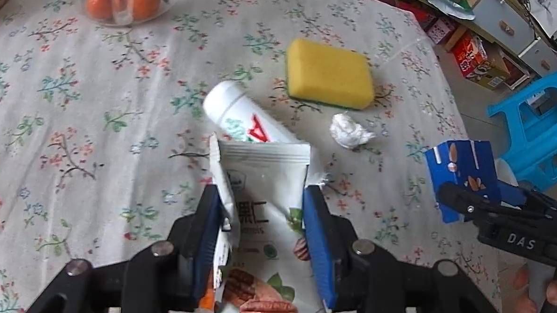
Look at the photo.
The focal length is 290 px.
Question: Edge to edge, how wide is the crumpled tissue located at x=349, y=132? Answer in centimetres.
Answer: 3.8 centimetres.

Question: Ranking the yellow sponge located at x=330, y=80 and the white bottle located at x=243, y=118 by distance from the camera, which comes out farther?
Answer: The yellow sponge.

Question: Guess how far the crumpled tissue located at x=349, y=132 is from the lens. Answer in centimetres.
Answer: 26.4 centimetres.

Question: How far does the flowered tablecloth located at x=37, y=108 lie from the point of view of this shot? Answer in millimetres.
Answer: 198 millimetres.

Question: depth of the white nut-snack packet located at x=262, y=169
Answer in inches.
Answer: 4.7 inches.

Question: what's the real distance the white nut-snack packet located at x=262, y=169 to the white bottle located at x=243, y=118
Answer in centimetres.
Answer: 10.3 centimetres.

